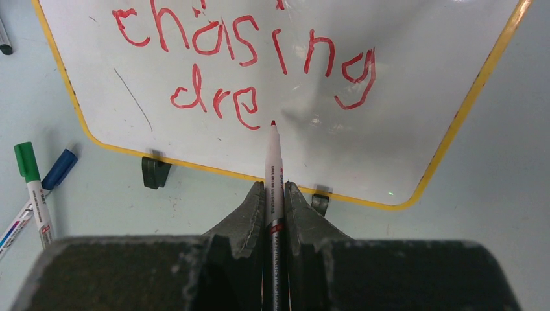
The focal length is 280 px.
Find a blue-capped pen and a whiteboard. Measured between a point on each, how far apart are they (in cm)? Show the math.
Blue-capped pen: pixel (67, 159), depth ≈ 27.6 cm
Whiteboard: pixel (358, 70), depth ≈ 17.9 cm
Gap across the image ≈ 26.8 cm
Depth gap = 27.6 - 17.9 = 9.7 cm
Distance = sqrt(gap across the image^2 + depth gap^2) = sqrt(26.8^2 + 9.7^2) = 28.5 cm
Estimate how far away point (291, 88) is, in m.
0.194
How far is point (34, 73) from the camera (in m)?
0.315
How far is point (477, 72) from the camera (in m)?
0.165
